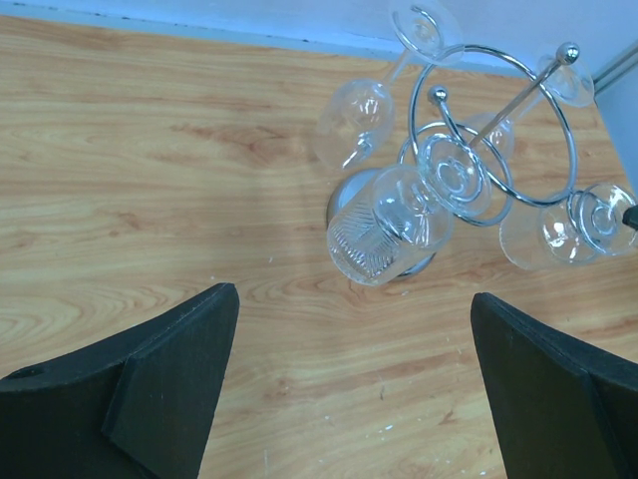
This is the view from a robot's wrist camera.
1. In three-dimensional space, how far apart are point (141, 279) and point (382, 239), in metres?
Approximately 0.258 m.
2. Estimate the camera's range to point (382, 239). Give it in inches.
Approximately 11.3 in.
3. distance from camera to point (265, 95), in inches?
Approximately 21.6 in.
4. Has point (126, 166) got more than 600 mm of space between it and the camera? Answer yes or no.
No.
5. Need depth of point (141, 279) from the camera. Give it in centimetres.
Approximately 42.7 cm.
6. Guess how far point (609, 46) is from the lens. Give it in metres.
Approximately 0.751 m.
